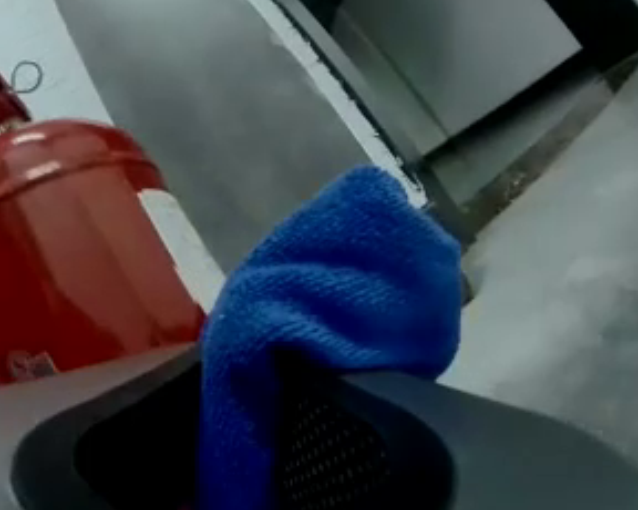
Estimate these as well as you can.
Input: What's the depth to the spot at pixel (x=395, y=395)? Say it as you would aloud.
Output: three inches
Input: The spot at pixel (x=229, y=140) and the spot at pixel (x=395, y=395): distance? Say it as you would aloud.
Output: twenty-two inches
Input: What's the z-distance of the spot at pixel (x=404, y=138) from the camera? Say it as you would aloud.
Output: thirty-three inches
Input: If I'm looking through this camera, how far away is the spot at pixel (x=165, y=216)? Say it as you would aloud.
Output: five inches
